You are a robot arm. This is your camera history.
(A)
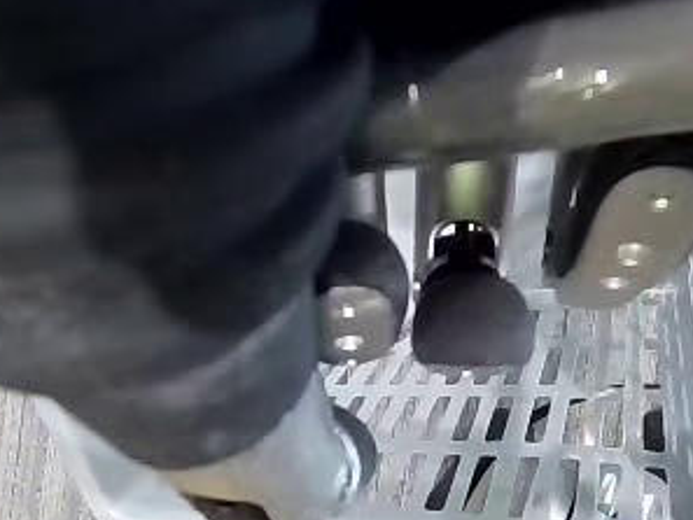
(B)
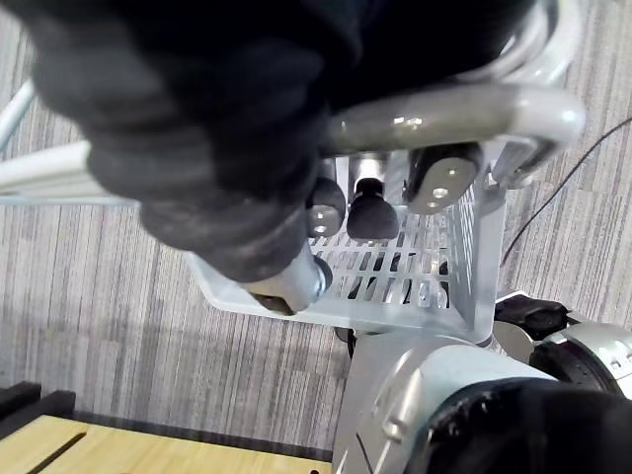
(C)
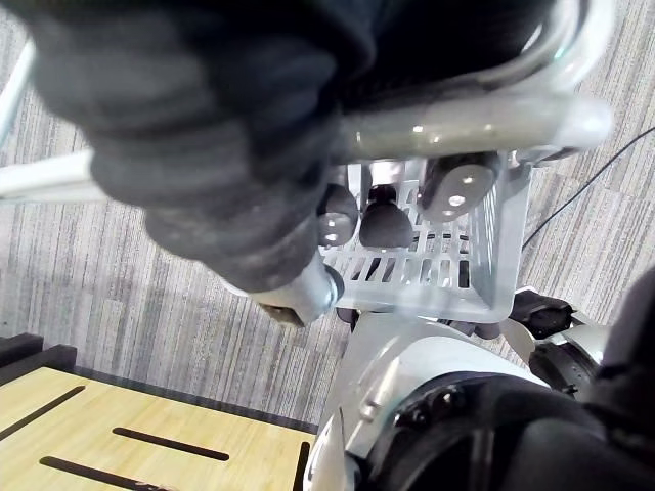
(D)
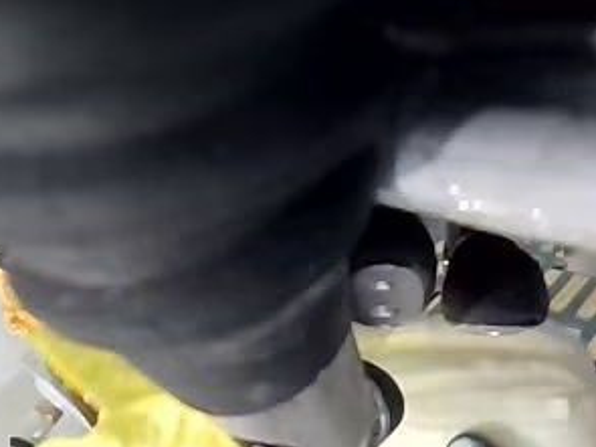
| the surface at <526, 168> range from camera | 6.5 centimeters |
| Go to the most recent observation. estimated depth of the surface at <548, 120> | 6.4 centimeters |
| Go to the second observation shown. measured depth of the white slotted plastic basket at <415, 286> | 25.4 centimeters |
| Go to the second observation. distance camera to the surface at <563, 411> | 8.4 centimeters |
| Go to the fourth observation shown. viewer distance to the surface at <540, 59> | 6.7 centimeters |
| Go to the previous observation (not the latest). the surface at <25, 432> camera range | 49.5 centimeters |
